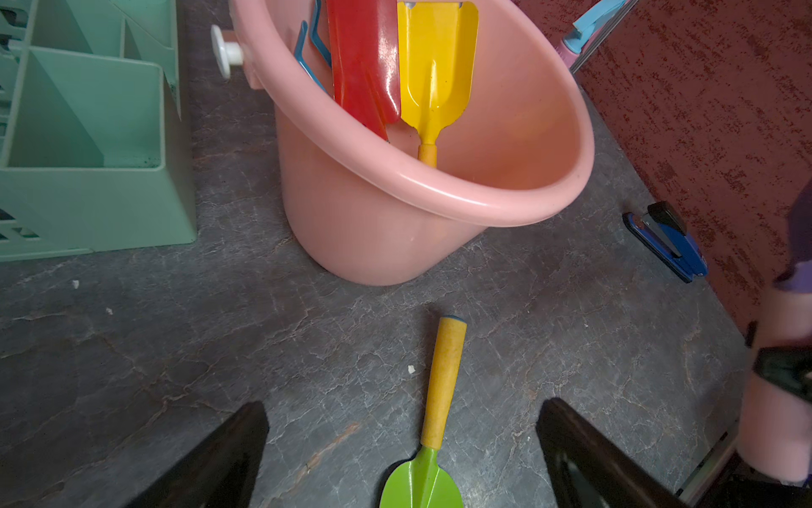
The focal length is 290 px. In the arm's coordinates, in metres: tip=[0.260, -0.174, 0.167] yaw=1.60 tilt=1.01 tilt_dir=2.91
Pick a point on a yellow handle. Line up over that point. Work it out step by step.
Yellow handle: pixel (452, 325)
Spot straight below the gripper: (326, 415)
Offset right in the image ≈ 0.098 m
Offset up in the image ≈ 0.065 m
Image right, in the arm's axes = (cos(yaw), sin(yaw)) = (cos(1.60), sin(1.60)) = (-0.029, 1.000)
Image up, in the arm's axes = (-sin(yaw), cos(yaw)) = (-1.000, -0.029)
Move = offset right × image right + offset up × image up = 0.098 × (-0.029, 1.000) + 0.065 × (-1.000, -0.029) = (-0.068, 0.096) m
Goal = tip + move = (0.260, -0.174) + (-0.068, 0.096) = (0.192, -0.078) m
Distance to move = √((-0.068)² + 0.096²) = 0.118 m
Lined up to begin with (within 0.02 m)? 0.118 ≥ 0.02, so no
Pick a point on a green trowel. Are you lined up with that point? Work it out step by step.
Green trowel: pixel (421, 485)
Spot straight below the gripper: (326, 415)
Offset right in the image ≈ 0.078 m
Offset up in the image ≈ -0.047 m
Image right, in the arm's axes = (cos(yaw), sin(yaw)) = (cos(1.60), sin(1.60)) = (-0.029, 1.000)
Image up, in the arm's axes = (-sin(yaw), cos(yaw)) = (-1.000, -0.029)
Move = offset right × image right + offset up × image up = 0.078 × (-0.029, 1.000) + (-0.047) × (-1.000, -0.029) = (0.045, 0.079) m
Goal = tip + move = (0.260, -0.174) + (0.045, 0.079) = (0.305, -0.095) m
Distance to move = √(0.045² + 0.079²) = 0.091 m
Lined up (within 0.02 m)? 0.091 ≥ 0.02, so no
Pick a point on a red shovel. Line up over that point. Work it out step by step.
Red shovel: pixel (362, 22)
Spot straight below the gripper: (326, 415)
Offset right in the image ≈ -0.025 m (as if seen from straight overhead; perspective puts the point's pixel right of the landing spot)
Offset up in the image ≈ 0.230 m
Image right, in the arm's axes = (cos(yaw), sin(yaw)) = (cos(1.60), sin(1.60)) = (-0.029, 1.000)
Image up, in the arm's axes = (-sin(yaw), cos(yaw)) = (-1.000, -0.029)
Move = offset right × image right + offset up × image up = -0.025 × (-0.029, 1.000) + 0.230 × (-1.000, -0.029) = (-0.229, -0.032) m
Goal = tip + move = (0.260, -0.174) + (-0.229, -0.032) = (0.031, -0.206) m
Distance to move = √((-0.229)² + (-0.032)²) = 0.231 m
Lined up to begin with (within 0.02 m)? 0.231 ≥ 0.02, so no
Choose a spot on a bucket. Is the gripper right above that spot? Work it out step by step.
Bucket: pixel (382, 214)
Spot straight below the gripper: (326, 415)
Offset right in the image ≈ -0.003 m
Offset up in the image ≈ 0.088 m
Image right, in the arm's axes = (cos(yaw), sin(yaw)) = (cos(1.60), sin(1.60)) = (-0.029, 1.000)
Image up, in the arm's axes = (-sin(yaw), cos(yaw)) = (-1.000, -0.029)
Move = offset right × image right + offset up × image up = -0.003 × (-0.029, 1.000) + 0.088 × (-1.000, -0.029) = (-0.088, -0.006) m
Goal = tip + move = (0.260, -0.174) + (-0.088, -0.006) = (0.172, -0.180) m
Distance to move = √((-0.088)² + (-0.006)²) = 0.088 m
Lined up (within 0.02 m)? 0.088 ≥ 0.02, so no
